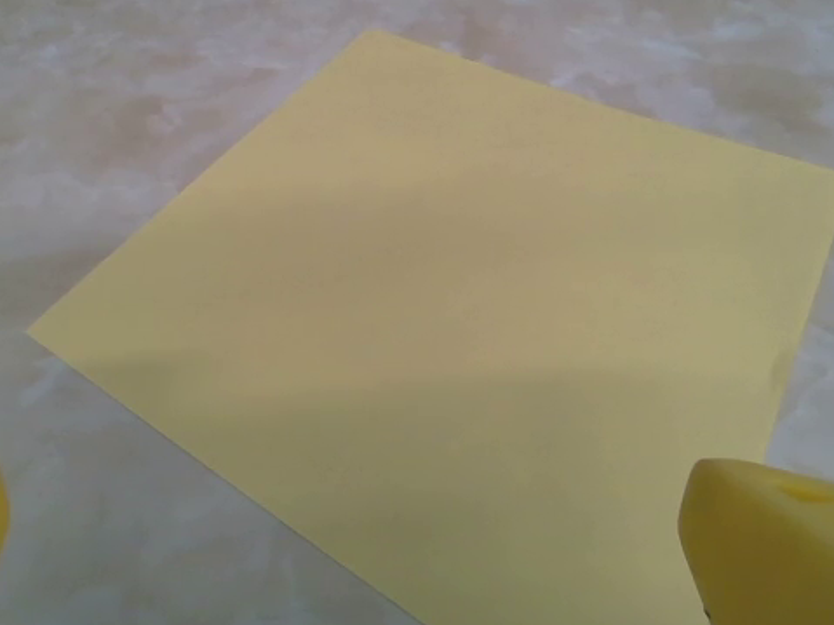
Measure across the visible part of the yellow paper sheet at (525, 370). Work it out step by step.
Real span ≈ 19.5 cm
Endpoints: (127, 242), (762, 446)
Apparent span = sqrt((762 - 127)^2 + (446 - 242)^2) = 667 px
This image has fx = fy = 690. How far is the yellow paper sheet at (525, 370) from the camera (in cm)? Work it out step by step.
Depth = focal length * real span / apparent span = 690 * 19.5 / 667 = 20.2 cm
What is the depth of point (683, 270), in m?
0.209
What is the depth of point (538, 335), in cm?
19.7
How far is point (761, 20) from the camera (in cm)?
29.4
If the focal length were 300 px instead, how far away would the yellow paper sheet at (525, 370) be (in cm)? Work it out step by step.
Depth = focal length * real span / apparent span = 300 * 19.5 / 667 = 8.8 cm
